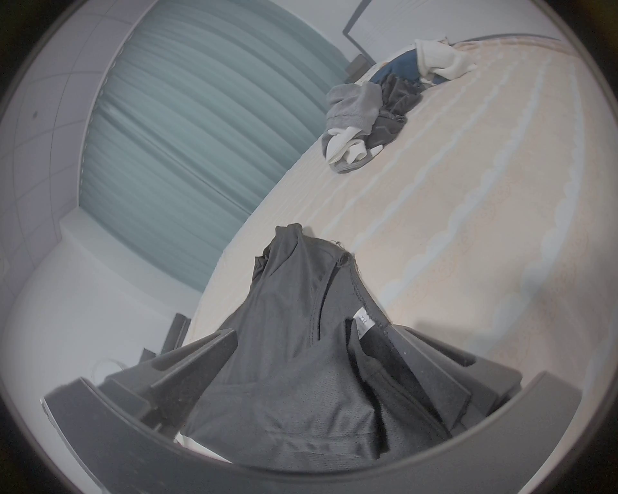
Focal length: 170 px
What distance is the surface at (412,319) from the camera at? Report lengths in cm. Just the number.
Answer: 10.6
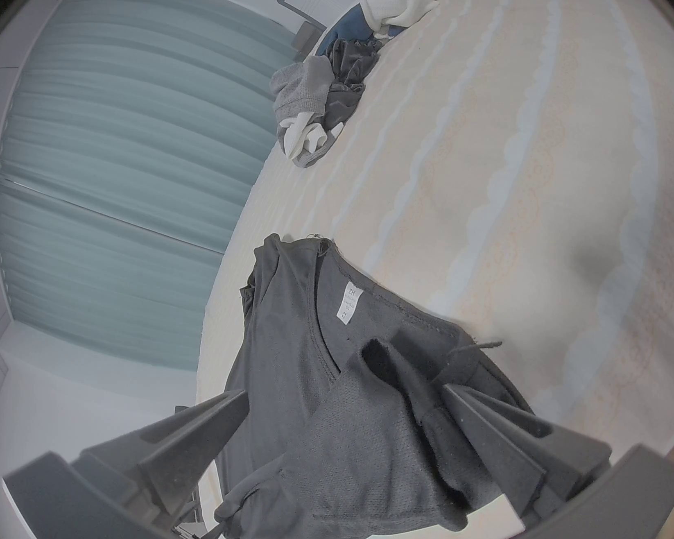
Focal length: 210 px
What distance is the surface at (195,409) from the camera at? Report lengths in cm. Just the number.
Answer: 5.9
